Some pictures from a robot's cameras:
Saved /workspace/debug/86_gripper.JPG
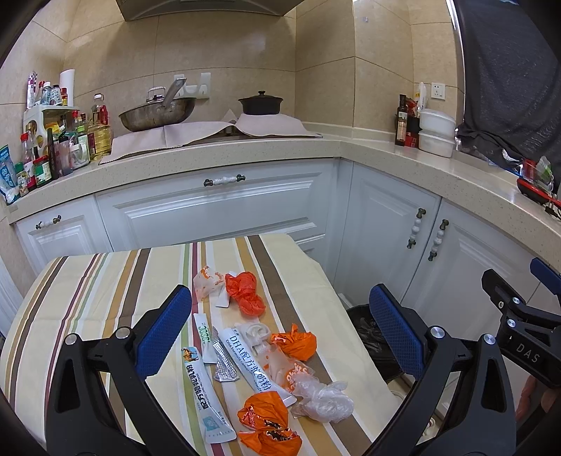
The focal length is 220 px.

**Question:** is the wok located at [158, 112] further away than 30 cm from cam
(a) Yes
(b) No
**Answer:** a

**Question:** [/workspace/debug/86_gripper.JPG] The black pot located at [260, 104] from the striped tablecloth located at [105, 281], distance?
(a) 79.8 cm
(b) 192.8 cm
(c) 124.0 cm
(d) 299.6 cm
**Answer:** a

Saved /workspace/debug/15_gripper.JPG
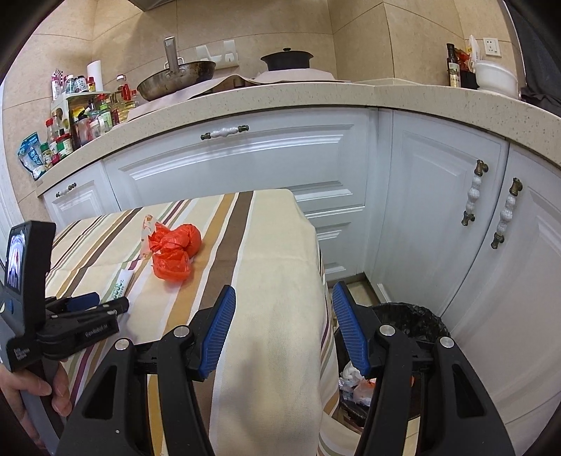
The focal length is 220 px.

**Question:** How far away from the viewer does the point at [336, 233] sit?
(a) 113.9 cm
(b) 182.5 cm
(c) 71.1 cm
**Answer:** c

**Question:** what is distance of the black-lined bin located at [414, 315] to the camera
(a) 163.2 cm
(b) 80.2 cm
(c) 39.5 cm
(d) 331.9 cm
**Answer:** c

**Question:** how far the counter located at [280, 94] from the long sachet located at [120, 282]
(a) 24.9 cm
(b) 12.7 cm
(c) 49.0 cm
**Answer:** c

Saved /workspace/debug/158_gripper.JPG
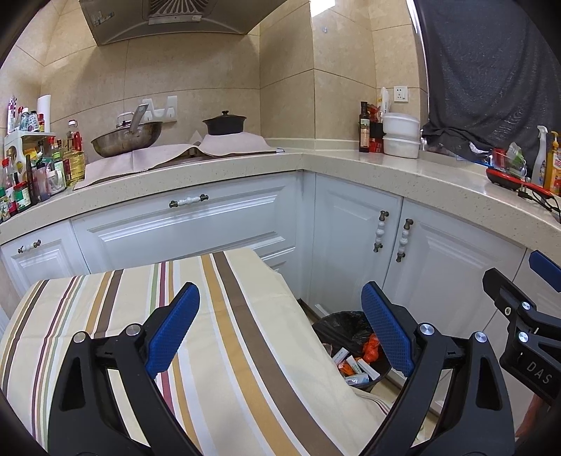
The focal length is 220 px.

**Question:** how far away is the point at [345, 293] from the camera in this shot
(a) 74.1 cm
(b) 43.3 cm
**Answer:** a

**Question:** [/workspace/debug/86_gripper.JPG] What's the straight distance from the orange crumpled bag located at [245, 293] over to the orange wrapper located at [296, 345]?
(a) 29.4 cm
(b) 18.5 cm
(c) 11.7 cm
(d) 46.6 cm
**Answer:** c

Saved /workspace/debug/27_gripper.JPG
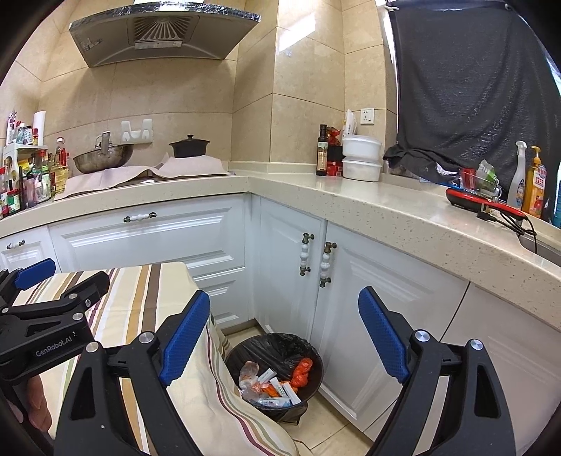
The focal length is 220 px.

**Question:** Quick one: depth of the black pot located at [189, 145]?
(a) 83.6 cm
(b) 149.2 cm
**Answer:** a

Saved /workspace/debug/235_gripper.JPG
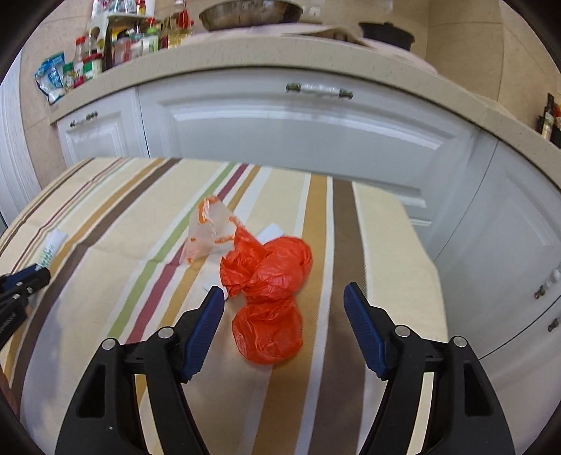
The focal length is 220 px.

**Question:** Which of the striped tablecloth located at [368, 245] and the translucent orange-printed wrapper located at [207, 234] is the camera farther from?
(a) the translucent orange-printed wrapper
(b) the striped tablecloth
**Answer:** b

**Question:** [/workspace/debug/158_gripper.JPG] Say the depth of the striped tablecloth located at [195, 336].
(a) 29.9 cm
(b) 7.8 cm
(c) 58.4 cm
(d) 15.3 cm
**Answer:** a

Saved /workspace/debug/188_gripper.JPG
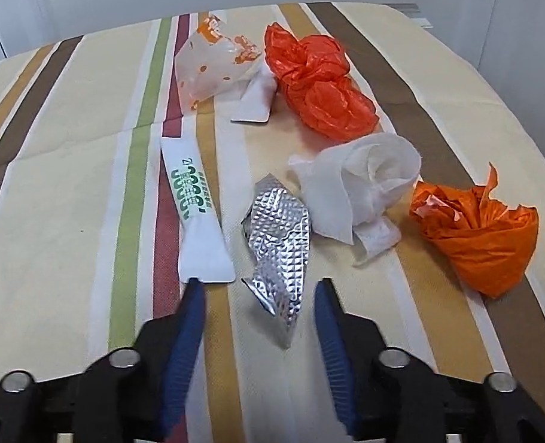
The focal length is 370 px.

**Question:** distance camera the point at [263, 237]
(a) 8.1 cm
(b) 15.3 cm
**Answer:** b

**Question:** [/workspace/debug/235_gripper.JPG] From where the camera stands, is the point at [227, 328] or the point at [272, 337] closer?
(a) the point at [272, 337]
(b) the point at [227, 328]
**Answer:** a

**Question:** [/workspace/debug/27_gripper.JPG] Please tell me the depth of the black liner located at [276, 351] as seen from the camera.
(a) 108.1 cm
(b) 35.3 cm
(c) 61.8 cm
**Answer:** c

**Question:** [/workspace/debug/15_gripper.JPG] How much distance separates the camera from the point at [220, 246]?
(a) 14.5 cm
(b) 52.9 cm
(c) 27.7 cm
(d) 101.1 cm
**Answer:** c

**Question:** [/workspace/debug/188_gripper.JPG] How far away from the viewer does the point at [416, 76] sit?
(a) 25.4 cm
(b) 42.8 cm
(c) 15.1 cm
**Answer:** a

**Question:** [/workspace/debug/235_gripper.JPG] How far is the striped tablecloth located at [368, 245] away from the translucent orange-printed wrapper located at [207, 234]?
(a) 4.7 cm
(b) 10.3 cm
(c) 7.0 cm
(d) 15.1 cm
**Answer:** d

